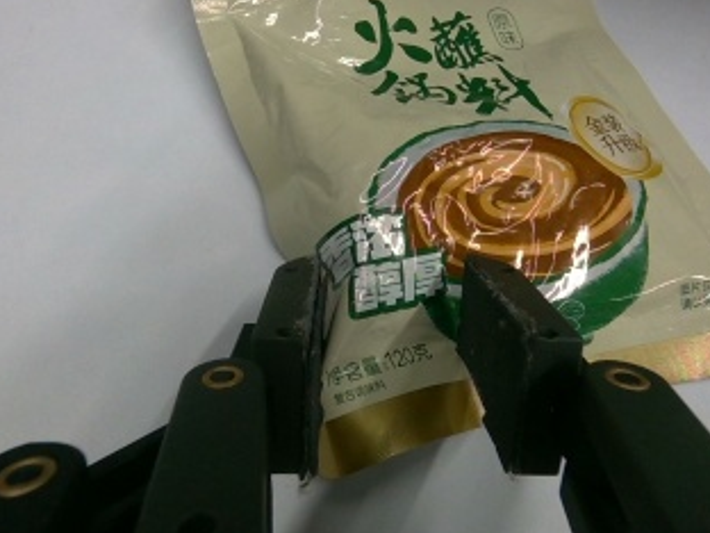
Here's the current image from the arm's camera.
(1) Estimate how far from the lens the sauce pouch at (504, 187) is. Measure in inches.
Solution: The depth is 5in.
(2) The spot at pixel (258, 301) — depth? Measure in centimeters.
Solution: Its depth is about 12cm.
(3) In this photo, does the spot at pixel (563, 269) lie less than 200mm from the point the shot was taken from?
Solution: Yes
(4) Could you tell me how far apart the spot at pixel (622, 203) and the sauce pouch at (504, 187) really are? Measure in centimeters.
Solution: Roughly 3cm.
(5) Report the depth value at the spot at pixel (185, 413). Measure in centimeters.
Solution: Roughly 6cm from the viewpoint.
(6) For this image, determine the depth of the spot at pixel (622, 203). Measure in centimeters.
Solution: 12cm.
